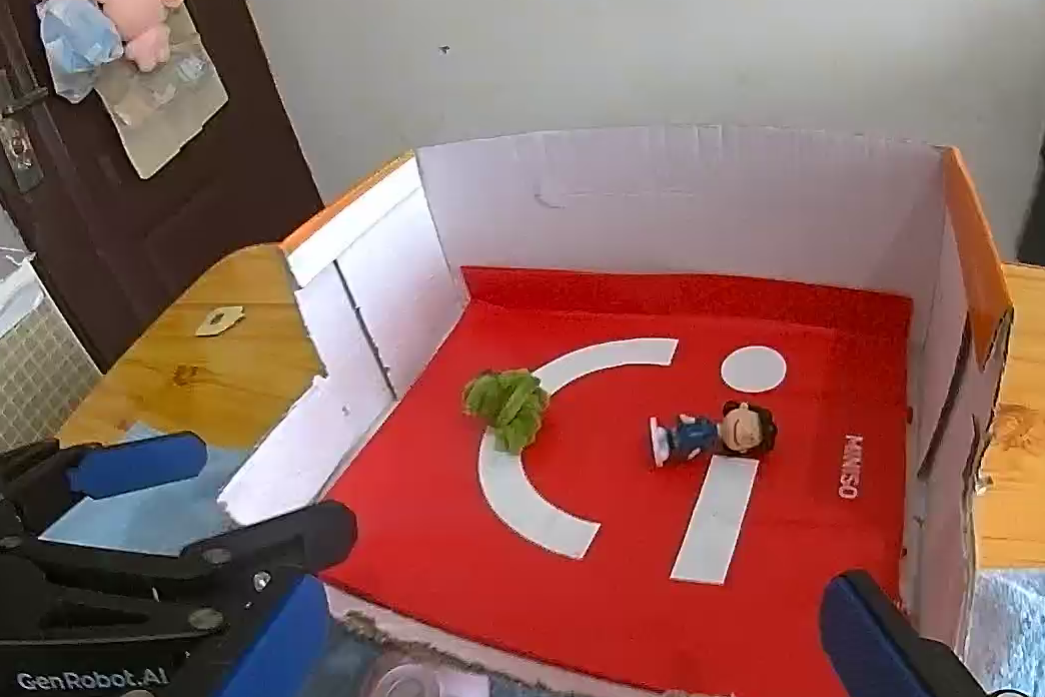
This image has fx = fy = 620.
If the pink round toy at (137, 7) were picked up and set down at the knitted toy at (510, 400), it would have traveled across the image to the right.
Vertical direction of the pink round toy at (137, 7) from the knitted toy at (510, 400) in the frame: up
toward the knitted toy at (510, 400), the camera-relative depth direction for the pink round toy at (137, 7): closer
